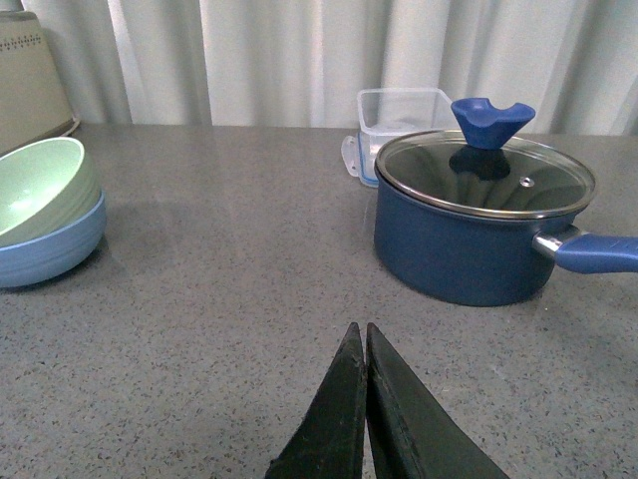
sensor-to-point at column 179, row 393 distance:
25 cm.
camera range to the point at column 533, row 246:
27 cm.
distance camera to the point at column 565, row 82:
67 cm.
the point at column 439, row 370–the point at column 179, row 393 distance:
17 cm.
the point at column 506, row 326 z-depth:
30 cm.
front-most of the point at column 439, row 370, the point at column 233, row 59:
The point at column 439, row 370.
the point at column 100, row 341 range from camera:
28 cm.
